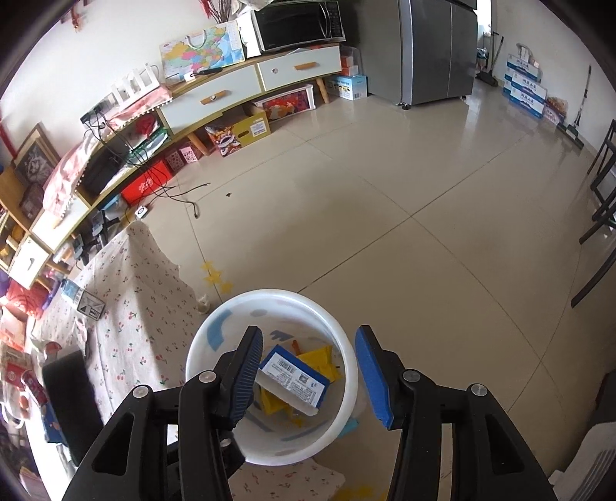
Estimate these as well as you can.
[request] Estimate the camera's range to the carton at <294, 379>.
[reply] 28.0cm
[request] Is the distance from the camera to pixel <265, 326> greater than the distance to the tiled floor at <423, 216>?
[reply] no
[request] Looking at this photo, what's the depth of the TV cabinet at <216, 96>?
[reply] 80.5cm
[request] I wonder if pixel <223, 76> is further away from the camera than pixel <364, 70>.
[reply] no
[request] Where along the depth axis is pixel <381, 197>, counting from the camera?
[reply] 72.0cm
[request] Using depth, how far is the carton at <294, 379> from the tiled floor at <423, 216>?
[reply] 61.5cm
